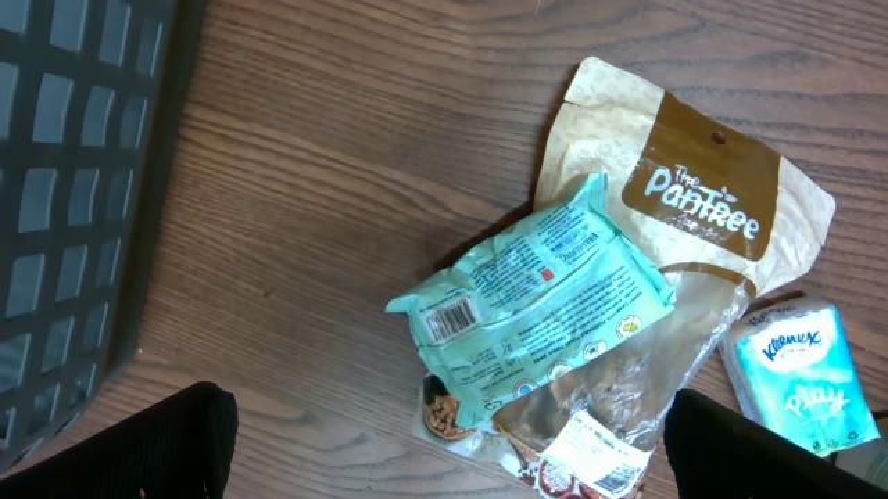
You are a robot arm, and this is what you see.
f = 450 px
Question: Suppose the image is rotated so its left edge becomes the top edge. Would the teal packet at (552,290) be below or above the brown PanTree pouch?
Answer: Above.

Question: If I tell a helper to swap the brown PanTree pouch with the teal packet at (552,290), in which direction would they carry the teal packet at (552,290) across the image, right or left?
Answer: Right.

